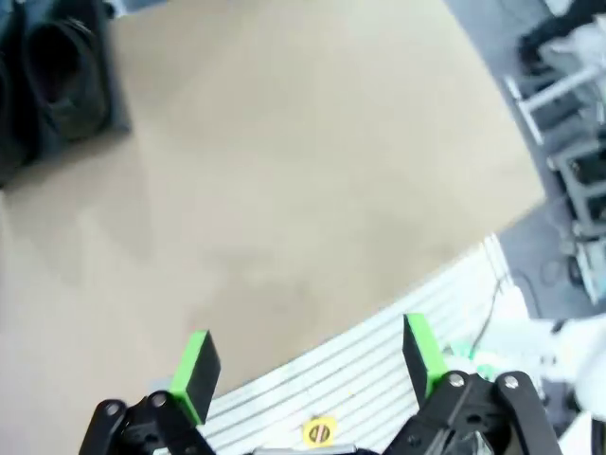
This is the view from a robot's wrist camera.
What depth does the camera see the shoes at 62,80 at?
Around 281 mm.

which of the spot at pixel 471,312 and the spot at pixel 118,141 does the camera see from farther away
The spot at pixel 471,312.

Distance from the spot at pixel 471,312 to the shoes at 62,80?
Around 809 mm.

